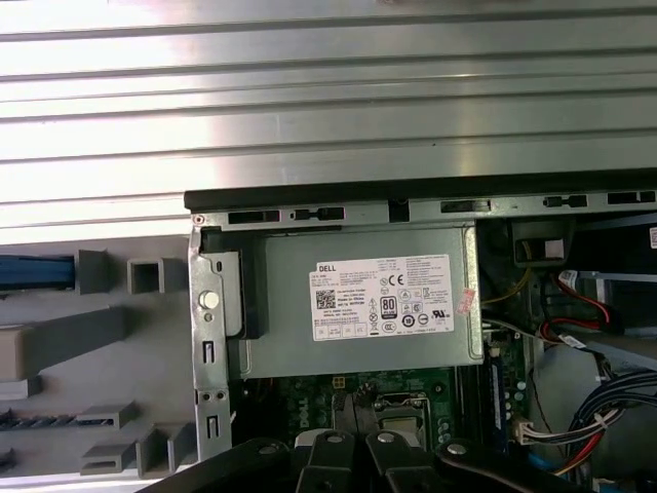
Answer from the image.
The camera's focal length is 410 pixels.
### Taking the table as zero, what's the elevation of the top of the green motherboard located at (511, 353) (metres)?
It reaches 0.02 m.

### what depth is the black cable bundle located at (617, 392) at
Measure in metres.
Depth: 0.31 m.

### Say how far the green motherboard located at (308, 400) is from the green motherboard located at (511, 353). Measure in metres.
Around 0.19 m.

